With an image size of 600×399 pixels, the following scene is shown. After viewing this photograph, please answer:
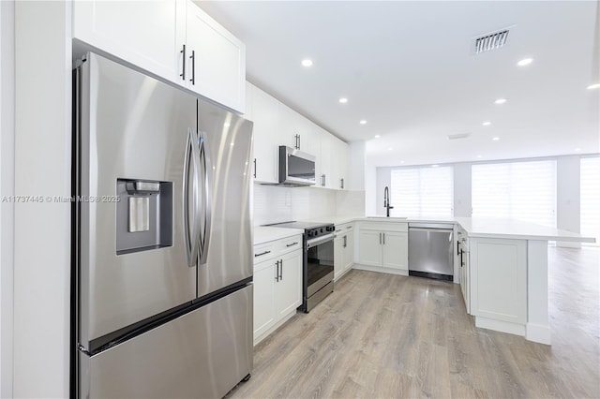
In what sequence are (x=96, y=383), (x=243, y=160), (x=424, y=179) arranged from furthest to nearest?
(x=424, y=179)
(x=243, y=160)
(x=96, y=383)

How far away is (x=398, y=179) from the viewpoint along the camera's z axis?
9.03m

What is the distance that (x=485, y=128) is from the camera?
4.48 metres

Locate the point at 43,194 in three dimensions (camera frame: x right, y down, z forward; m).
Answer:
(-1.04, -0.02, 1.05)

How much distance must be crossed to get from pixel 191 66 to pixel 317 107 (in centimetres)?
219

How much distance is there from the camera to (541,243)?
7.37ft

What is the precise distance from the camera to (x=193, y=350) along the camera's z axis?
4.44ft

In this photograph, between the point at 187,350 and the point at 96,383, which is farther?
the point at 187,350

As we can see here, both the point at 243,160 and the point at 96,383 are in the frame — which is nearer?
the point at 96,383

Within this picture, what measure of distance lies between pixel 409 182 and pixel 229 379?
8.55 metres

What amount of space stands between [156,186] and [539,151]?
8397 millimetres

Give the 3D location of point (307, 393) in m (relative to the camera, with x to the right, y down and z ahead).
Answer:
(0.05, 1.25, 1.65)

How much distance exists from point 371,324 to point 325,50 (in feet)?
8.47

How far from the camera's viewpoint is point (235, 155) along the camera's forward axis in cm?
162

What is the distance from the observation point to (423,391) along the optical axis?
1.67 m

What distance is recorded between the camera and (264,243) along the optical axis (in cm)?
217

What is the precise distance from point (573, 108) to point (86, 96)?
5.21 metres

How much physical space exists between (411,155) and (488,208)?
3046 mm

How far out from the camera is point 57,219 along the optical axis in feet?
3.26

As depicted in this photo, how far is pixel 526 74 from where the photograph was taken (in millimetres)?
2562

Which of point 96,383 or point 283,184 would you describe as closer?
point 96,383

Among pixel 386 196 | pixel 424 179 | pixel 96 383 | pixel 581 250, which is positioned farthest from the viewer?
pixel 424 179

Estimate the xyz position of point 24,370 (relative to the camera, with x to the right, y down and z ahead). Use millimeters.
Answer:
(-1172, 729, 1096)
